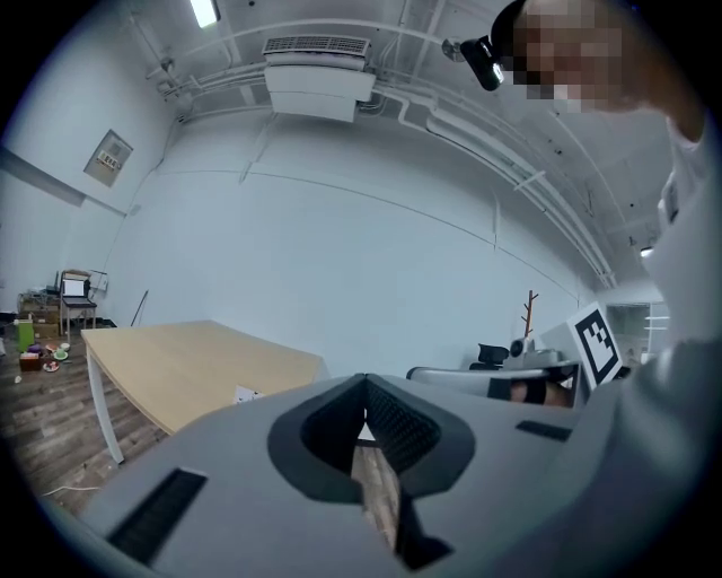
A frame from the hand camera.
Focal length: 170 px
> Which is farther out, pixel (x=455, y=236) or the holder near (x=244, y=394)?
pixel (x=455, y=236)
> How far is pixel (x=382, y=196) from where the picture was taken? (Unit: meters)
1.33
> Let me know the depth of pixel (x=222, y=230). (Unit: meters)
1.16
